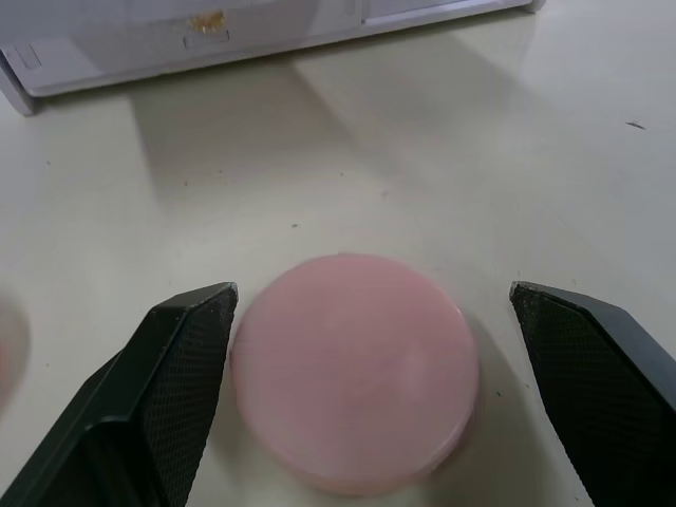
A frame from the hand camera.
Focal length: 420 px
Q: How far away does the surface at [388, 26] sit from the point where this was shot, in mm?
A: 208
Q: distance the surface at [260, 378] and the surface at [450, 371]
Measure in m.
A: 0.039
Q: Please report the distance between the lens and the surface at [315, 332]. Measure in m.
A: 0.091
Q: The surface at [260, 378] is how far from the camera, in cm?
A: 8.5
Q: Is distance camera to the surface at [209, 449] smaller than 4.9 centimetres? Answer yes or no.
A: No.
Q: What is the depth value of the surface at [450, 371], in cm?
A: 8.5
